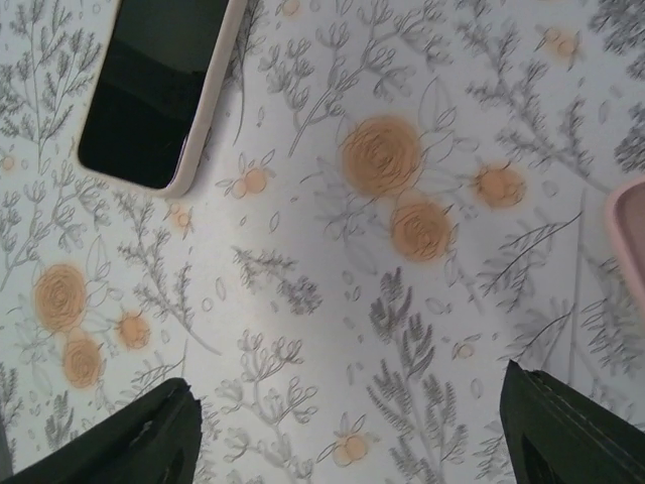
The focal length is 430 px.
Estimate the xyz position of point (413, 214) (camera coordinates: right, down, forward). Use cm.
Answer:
(4.2, -1.3, 19.8)

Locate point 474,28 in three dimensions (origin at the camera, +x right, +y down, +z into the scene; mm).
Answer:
(70, -99, 196)

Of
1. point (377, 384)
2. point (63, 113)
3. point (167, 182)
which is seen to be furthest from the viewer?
point (63, 113)

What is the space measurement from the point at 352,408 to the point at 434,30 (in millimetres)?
182

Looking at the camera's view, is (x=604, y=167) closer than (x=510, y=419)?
No

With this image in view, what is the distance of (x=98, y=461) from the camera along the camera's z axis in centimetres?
6.4

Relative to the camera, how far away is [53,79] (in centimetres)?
27.8

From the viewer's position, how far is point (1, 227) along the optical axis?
0.923 feet

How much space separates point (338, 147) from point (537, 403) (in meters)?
0.159

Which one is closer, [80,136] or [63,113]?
[80,136]

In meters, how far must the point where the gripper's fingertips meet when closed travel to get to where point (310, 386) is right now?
0.118

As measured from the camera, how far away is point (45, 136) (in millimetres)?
276

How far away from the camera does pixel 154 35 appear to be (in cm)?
24.0

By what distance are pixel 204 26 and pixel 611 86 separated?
19.8cm

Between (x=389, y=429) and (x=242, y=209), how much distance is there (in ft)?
0.422

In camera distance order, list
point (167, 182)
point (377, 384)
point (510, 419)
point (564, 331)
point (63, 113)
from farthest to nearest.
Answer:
point (63, 113), point (167, 182), point (377, 384), point (564, 331), point (510, 419)

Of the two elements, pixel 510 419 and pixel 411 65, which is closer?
pixel 510 419

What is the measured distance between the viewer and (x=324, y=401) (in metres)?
0.204

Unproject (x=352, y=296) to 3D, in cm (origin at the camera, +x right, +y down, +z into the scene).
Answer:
(1.4, 2.6, 20.4)

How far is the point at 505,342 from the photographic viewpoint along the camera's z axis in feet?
0.591

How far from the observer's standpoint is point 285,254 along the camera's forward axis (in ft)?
0.712

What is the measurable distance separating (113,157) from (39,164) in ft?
0.228

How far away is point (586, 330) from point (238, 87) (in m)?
0.204

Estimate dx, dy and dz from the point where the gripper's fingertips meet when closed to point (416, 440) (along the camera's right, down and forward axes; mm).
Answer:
(34, 53, 94)

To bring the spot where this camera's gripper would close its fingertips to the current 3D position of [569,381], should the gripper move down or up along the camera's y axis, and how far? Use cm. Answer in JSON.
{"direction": "down", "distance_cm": 2.3}

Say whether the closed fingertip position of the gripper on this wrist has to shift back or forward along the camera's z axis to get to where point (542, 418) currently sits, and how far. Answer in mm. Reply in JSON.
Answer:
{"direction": "back", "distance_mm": 19}

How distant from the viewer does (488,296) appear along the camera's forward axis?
0.184 metres
